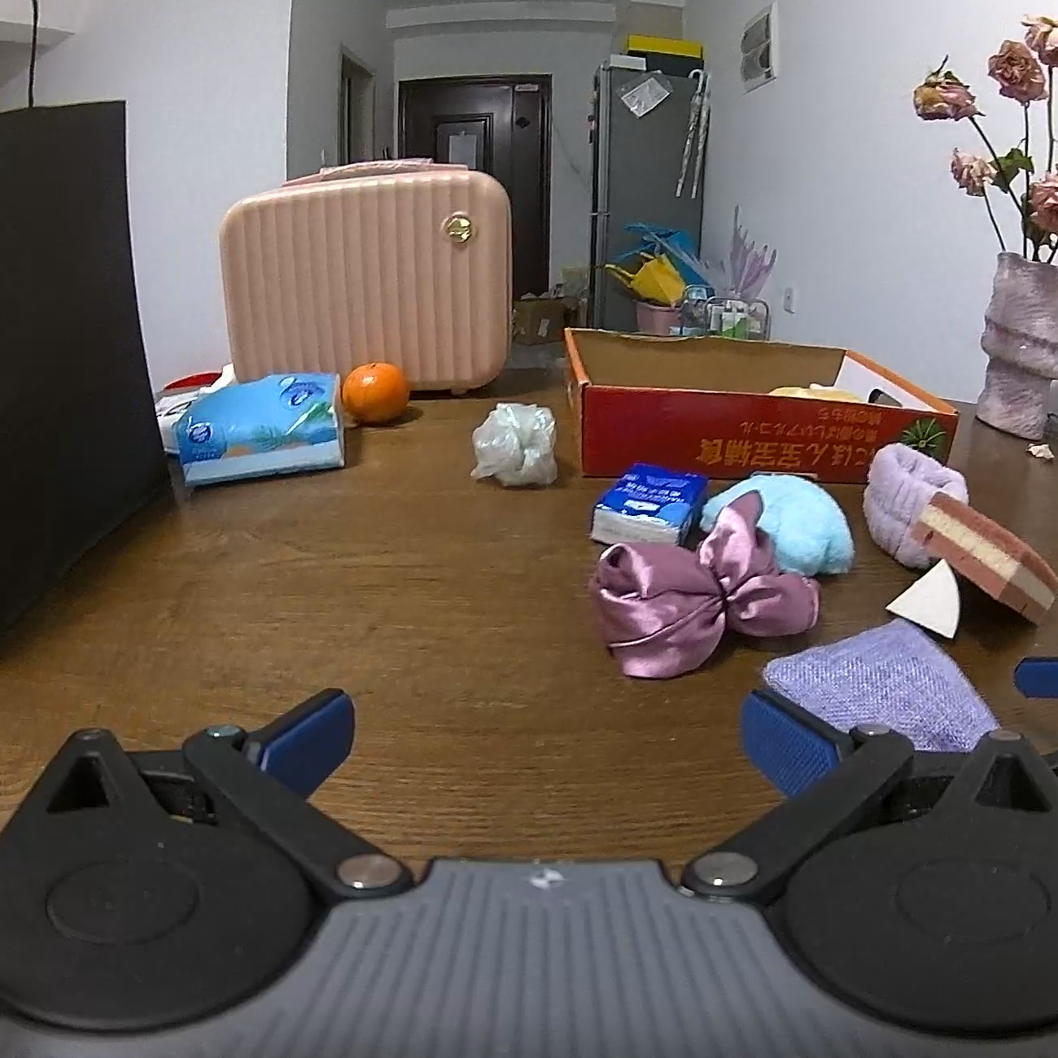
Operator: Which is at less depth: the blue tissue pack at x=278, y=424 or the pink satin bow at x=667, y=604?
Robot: The pink satin bow
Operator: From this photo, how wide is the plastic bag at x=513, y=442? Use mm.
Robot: 57 millimetres
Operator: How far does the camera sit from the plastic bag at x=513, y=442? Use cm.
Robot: 41.4 centimetres
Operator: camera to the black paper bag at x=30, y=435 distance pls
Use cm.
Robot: 28.0 centimetres
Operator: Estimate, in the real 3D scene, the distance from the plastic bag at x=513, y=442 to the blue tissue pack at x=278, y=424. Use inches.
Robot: 7.2 inches
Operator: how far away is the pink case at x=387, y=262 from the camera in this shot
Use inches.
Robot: 21.1 inches
